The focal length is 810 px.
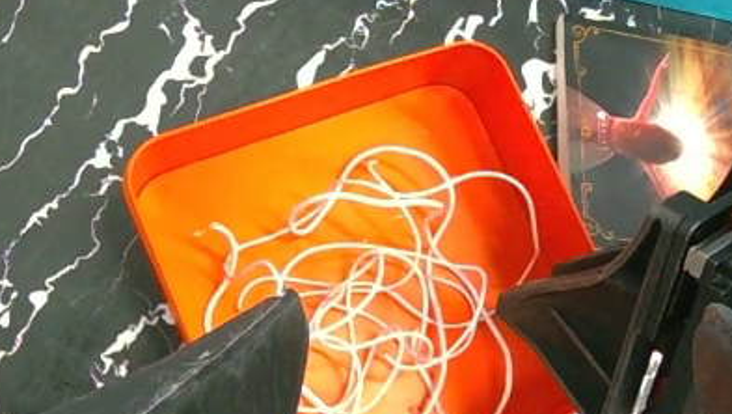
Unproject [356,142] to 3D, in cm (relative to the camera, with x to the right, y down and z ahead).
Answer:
(-0.3, -3.3, 42.5)

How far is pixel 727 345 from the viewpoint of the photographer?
0.381 ft

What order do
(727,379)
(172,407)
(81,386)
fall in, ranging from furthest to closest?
(81,386) → (727,379) → (172,407)

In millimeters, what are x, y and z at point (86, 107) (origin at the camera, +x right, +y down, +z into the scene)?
(-129, -47, 408)

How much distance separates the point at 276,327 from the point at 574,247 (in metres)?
0.28

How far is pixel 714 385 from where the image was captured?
0.403 ft

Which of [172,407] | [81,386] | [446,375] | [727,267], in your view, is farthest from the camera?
[446,375]

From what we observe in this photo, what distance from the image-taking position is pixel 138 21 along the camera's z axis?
16.69 inches

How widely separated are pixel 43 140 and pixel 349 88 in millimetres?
142

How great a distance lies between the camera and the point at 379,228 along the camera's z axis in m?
0.41

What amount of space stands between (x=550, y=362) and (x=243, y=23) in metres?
0.24

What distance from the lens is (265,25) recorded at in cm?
43.6

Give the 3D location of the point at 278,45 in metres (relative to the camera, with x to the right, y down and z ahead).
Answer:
(-0.044, -0.084, 0.434)

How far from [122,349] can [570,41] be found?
289 millimetres

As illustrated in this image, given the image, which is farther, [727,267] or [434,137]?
[434,137]

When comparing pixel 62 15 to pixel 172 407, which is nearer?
pixel 172 407

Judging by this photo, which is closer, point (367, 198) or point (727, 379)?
point (727, 379)

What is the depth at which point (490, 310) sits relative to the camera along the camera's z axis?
413mm

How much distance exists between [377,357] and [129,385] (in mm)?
301

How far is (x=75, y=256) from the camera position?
0.39 metres

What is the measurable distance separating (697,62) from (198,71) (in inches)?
11.45

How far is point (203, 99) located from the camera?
1.376 ft

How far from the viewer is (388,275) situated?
40.9 centimetres
